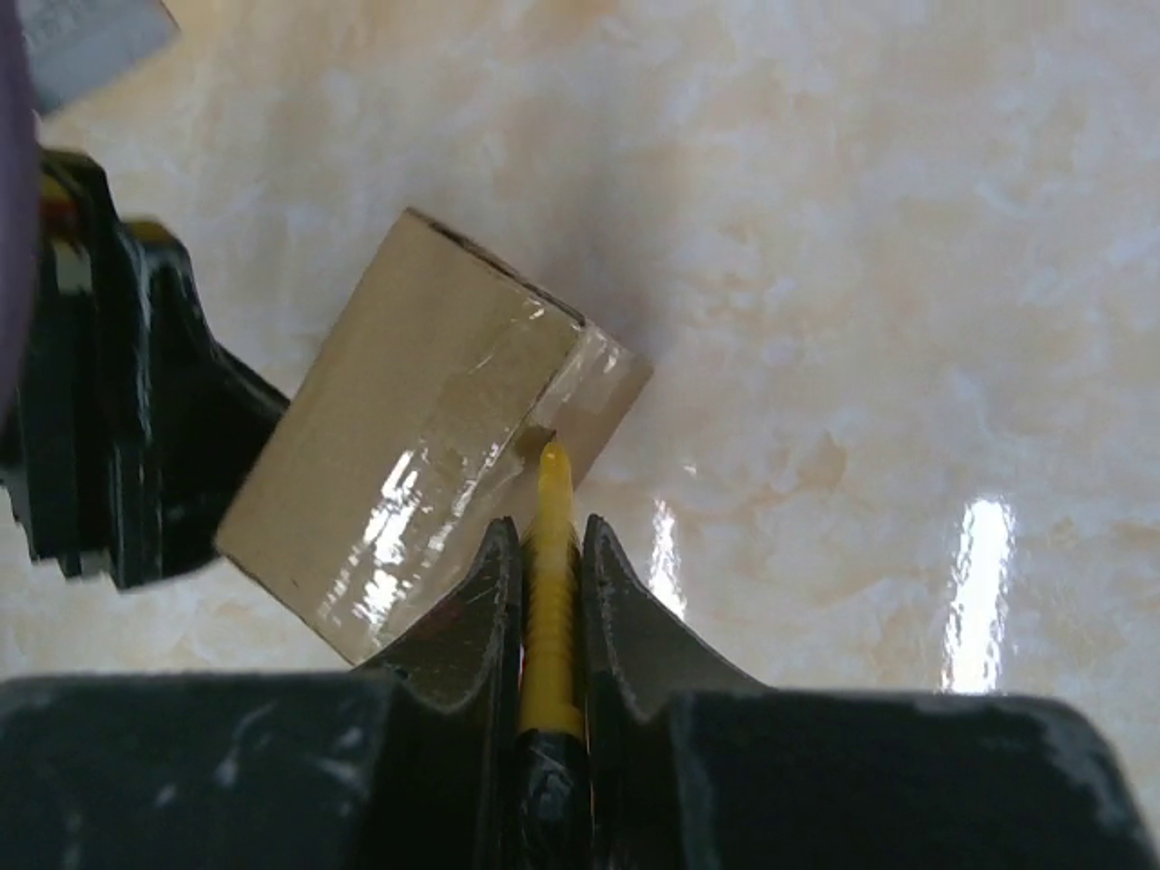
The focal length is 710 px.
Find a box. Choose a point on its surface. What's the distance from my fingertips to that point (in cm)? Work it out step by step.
Where the fingertips would meet: pixel (562, 537), depth ≈ 14.9 cm
Box: pixel (454, 367), depth ≈ 17.7 cm
Ahead = object depth - fingertip depth = 17.7 - 14.9 = 2.8 cm
Right of the fingertips ≈ -2.8 cm
Down from the fingertips ≈ -3.9 cm
Distance = √(ahead² + right² + down²) = √(2.8² + (-2.8)² + (-3.9)²) = 5.6 cm
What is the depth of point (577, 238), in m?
0.280
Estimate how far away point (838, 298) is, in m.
0.253
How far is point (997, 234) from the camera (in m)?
0.240
